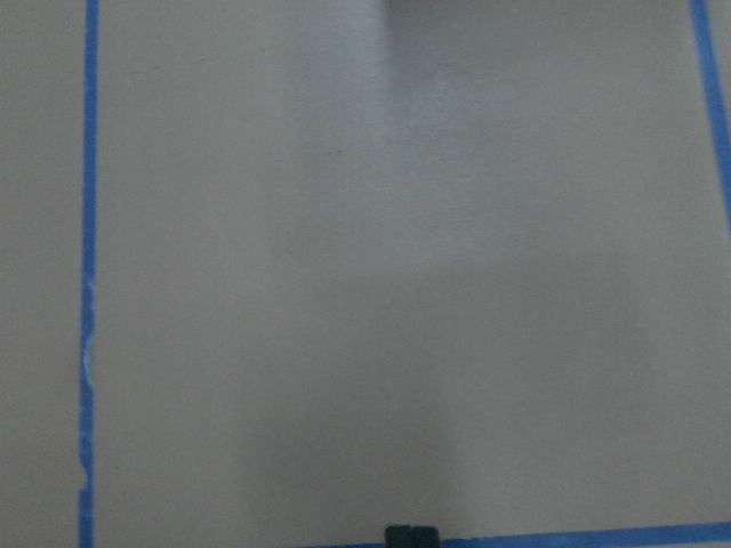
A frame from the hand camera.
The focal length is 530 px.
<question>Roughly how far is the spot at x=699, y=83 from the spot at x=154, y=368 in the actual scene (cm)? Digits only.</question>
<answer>38</answer>
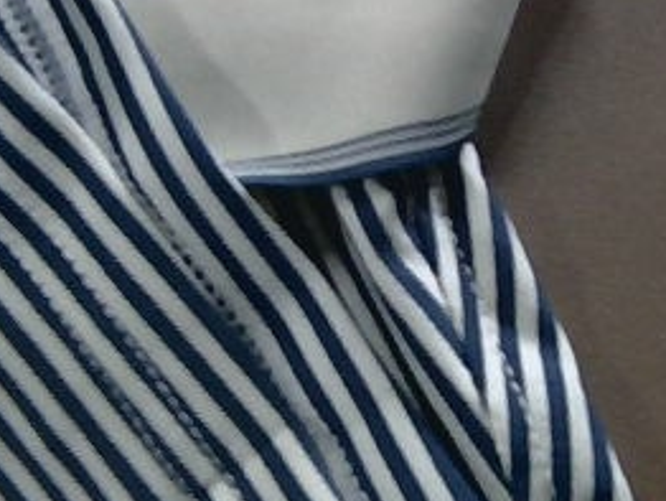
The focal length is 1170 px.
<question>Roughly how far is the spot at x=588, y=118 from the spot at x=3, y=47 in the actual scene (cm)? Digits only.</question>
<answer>9</answer>
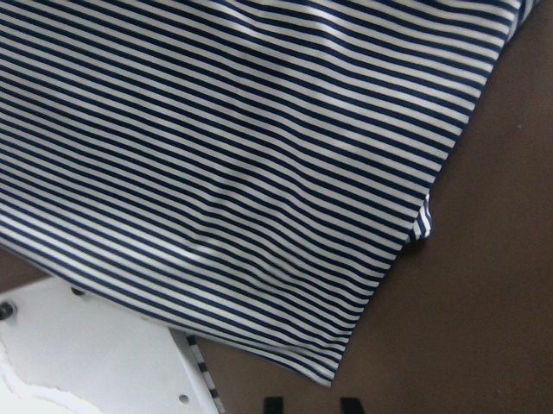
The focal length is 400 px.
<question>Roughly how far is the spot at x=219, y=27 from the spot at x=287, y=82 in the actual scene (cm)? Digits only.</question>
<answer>5</answer>
